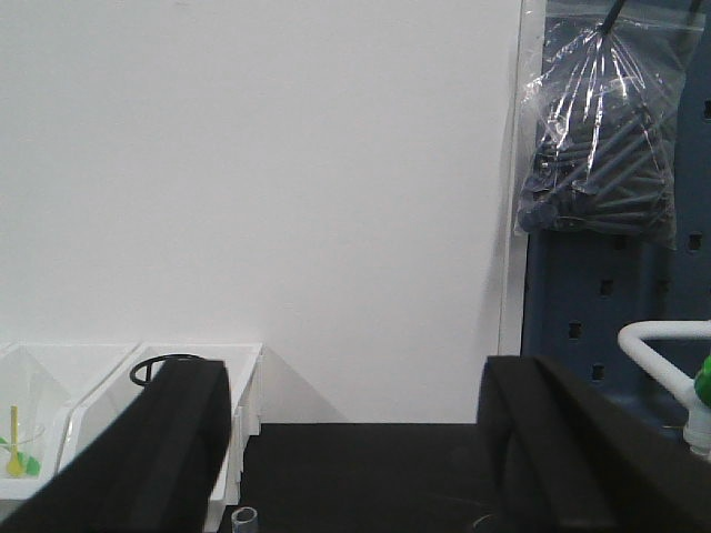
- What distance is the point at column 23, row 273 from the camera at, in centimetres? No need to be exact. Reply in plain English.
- The distance from the camera to the point at column 23, row 273 is 71 centimetres.
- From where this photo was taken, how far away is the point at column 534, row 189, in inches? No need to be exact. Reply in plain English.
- From the lens, the point at column 534, row 189 is about 24 inches away.
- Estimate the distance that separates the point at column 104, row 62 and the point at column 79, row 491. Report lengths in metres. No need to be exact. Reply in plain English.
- A string stretched from the point at column 104, row 62 to the point at column 79, row 491 would measure 0.70 metres.
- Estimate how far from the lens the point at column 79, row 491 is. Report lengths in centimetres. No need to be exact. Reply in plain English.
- From the viewpoint of this photo, the point at column 79, row 491 is 7 centimetres away.
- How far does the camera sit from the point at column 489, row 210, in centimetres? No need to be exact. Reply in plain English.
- The point at column 489, row 210 sits 71 centimetres from the camera.
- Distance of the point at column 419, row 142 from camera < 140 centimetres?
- yes
